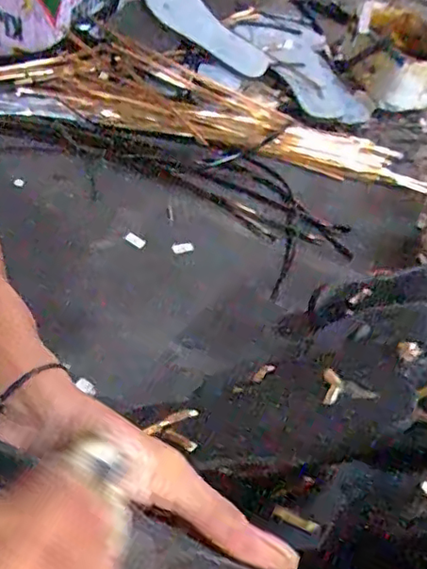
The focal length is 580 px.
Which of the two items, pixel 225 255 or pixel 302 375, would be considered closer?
pixel 302 375

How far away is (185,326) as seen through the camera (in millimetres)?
620

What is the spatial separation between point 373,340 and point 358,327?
2.3 centimetres

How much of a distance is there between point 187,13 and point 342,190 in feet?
1.306

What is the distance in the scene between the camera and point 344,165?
869 millimetres

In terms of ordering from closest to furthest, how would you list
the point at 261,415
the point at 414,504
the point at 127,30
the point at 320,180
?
1. the point at 414,504
2. the point at 261,415
3. the point at 320,180
4. the point at 127,30

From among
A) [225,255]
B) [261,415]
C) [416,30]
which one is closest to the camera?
[261,415]

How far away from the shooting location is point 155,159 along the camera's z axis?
0.793 m

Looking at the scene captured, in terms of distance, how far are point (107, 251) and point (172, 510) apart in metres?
0.468

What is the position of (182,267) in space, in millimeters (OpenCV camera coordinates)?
(-37, -20, 669)

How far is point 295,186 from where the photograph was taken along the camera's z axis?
797mm

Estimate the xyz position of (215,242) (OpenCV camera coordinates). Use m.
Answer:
(0.002, -0.051, 0.705)

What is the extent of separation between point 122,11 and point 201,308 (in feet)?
1.878

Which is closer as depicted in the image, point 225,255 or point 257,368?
point 257,368

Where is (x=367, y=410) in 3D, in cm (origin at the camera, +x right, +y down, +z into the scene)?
(13.4, 11.0, 52.2)

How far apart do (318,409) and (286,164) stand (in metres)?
0.406

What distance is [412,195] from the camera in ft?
2.808

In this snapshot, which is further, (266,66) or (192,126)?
(266,66)

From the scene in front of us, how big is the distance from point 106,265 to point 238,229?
179 millimetres

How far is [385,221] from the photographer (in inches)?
31.69

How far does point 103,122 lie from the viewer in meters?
0.817

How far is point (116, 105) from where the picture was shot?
831 millimetres

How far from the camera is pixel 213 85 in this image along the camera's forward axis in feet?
2.973
